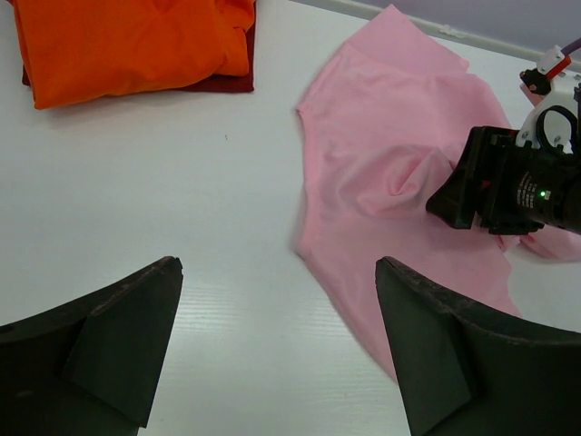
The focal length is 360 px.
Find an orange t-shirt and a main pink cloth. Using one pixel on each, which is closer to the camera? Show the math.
Orange t-shirt: pixel (87, 49), depth ≈ 34.4 cm
Main pink cloth: pixel (390, 111), depth ≈ 46.8 cm
Depths: 34.4 < 46.8
Closer to the camera: orange t-shirt
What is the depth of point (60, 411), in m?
0.074
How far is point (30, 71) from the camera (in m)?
0.339
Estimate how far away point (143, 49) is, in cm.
36.4
